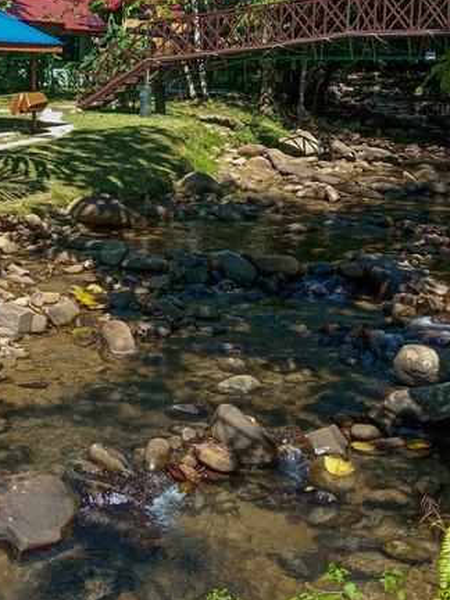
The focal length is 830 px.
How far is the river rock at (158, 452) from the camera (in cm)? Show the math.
Edges: (157, 437), (157, 472)
Physical size: about 24.2 cm
Size in the image = 472 - 437 = 35 px
Distance from the camera = focal length * physical size / size in the image = 830 * 24.2 / 35 = 573.9 cm
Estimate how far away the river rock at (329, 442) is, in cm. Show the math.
Edges: (307, 439), (347, 440)
Physical size: about 29.5 cm
Size in the image = sqrt((347 - 307)^2 + (440 - 439)^2) = 40 px
Distance from the camera = focal length * physical size / size in the image = 830 * 29.5 / 40 = 612.1 cm
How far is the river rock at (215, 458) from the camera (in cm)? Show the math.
Edges: (194, 447), (237, 468)
Physical size: about 33.0 cm
Size in the image = sqrt((237 - 194)^2 + (468 - 447)^2) = 48 px
Distance from the camera = focal length * physical size / size in the image = 830 * 33.0 / 48 = 570.6 cm
